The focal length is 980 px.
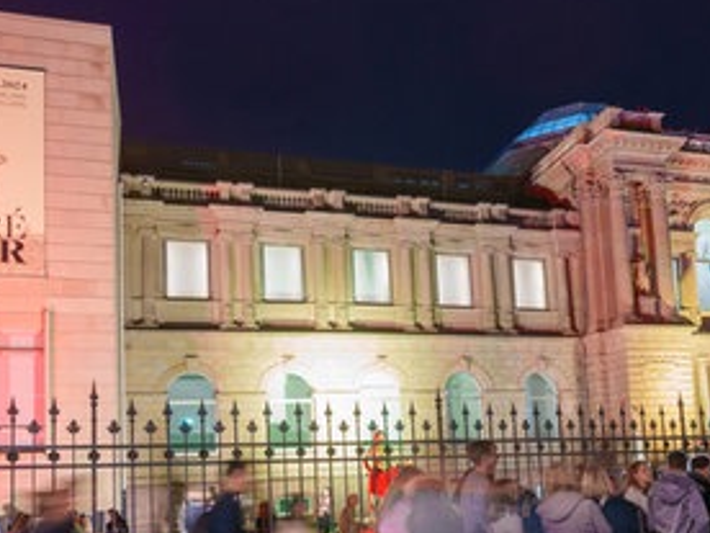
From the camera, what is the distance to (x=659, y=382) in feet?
102

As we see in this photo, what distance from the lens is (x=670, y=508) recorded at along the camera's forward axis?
885cm

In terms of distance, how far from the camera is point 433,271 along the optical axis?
33099 millimetres

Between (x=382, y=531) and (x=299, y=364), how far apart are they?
23616 millimetres

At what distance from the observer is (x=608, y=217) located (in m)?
32.9

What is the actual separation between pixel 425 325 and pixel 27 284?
15.2 meters

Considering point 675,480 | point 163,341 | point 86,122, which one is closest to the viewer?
point 675,480

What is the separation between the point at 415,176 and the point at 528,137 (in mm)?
14370

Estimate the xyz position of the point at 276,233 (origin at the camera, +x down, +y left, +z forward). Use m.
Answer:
(-1.03, 2.43, 31.71)

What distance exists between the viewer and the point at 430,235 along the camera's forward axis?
3327 centimetres

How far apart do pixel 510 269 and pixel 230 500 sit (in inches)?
1071

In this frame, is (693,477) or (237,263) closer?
(693,477)

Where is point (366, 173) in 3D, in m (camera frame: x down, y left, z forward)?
(-3.26, -0.48, 35.35)

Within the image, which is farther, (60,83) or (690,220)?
(690,220)

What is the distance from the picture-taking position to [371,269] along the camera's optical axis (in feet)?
107

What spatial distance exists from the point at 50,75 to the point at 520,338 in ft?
58.7

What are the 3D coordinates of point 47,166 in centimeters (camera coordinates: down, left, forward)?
(-200, 616, 2068)

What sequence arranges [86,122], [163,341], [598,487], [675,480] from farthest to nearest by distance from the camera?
[163,341] → [86,122] → [675,480] → [598,487]

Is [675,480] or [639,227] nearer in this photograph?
[675,480]

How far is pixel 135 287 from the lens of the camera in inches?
1172

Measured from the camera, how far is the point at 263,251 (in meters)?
31.6

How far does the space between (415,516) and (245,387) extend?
963 inches

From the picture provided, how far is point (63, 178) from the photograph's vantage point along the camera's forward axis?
2078cm
